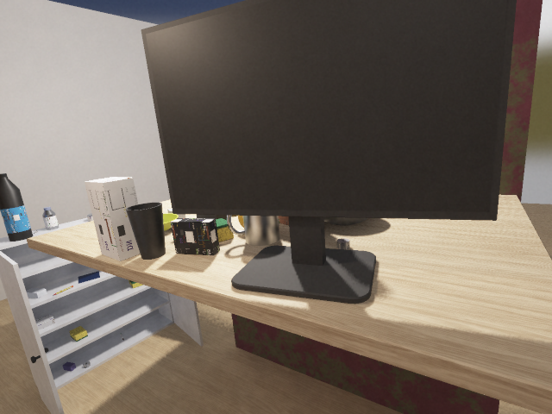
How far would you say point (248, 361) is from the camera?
1626 millimetres

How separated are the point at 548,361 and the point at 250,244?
0.497 metres

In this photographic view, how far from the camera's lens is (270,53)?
1.447 ft

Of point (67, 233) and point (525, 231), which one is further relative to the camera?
point (67, 233)

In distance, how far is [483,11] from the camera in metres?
0.343

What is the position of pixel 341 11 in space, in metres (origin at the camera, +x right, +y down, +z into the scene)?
(0.087, -0.257, 0.394)

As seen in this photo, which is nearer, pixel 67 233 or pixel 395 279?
pixel 395 279

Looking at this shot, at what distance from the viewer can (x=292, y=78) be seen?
438mm

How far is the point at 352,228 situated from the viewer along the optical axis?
71.0 centimetres

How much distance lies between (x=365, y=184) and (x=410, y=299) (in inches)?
6.71

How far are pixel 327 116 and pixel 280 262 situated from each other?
26.1cm

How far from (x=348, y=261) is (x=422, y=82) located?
0.957 ft

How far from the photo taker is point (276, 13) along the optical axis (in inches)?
16.70

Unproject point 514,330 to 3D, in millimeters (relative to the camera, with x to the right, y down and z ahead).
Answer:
(263, 136, 331)

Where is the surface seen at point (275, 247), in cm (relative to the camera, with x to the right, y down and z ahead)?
(-0.1, 8.2, 61.1)

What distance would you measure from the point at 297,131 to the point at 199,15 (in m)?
0.238

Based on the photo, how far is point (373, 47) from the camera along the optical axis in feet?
1.283

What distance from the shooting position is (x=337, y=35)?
1.323ft

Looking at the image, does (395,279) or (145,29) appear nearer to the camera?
(395,279)

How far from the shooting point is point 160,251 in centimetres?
64.0

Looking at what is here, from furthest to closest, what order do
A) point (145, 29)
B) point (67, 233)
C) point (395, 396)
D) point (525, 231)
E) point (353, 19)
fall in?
point (395, 396)
point (67, 233)
point (525, 231)
point (145, 29)
point (353, 19)

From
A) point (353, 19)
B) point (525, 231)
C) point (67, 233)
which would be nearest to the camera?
point (353, 19)

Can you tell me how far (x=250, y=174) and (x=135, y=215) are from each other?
0.871 feet
